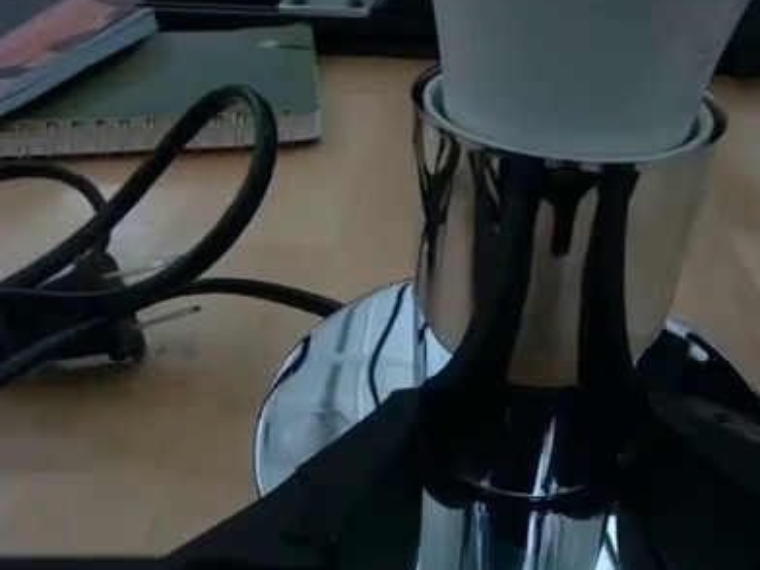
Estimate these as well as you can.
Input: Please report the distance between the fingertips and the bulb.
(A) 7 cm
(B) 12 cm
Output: A
